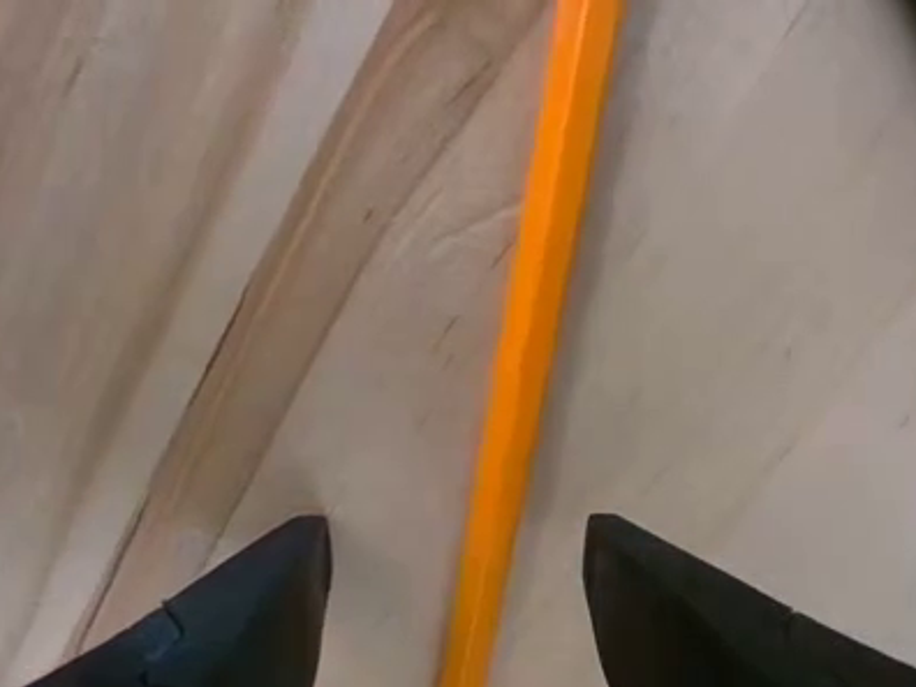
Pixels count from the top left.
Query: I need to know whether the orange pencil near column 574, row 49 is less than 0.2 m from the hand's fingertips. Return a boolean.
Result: true
